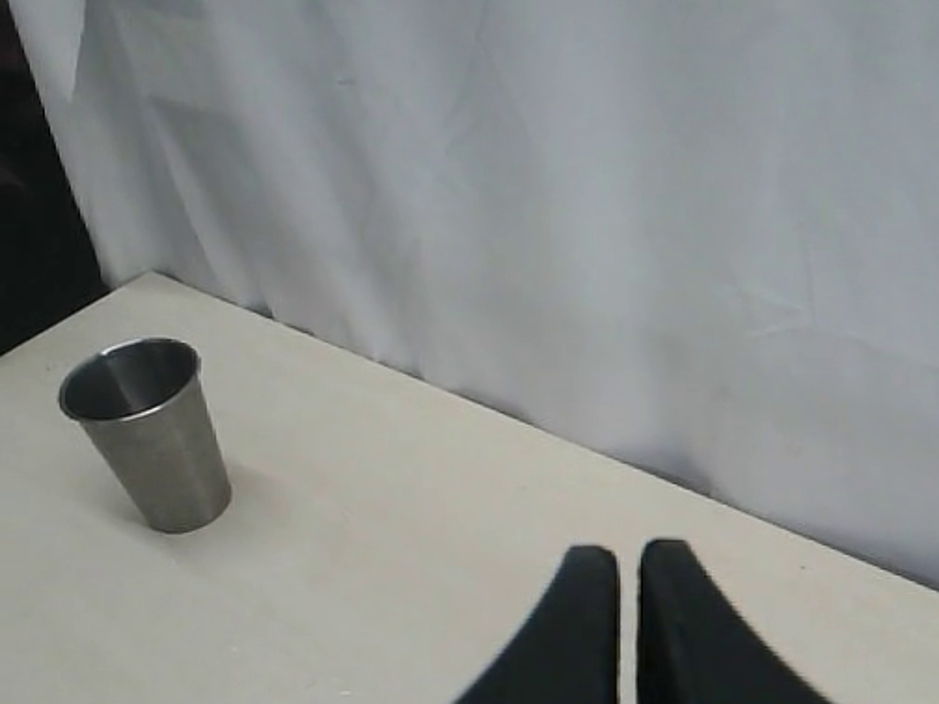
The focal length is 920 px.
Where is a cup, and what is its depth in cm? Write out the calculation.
Position in the image: (148, 434)
Opposite edges: (120, 346), (166, 532)
Size in the image = sqrt((166 - 120)**2 + (532 - 346)**2) = 192 px
Real size ~ 14.2 cm
Distance = focal length * real size / size in the image = 920 * 14.2 / 192 = 68.0 cm
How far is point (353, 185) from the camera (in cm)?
72.7
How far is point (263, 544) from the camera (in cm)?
68.3
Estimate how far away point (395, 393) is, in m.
0.81
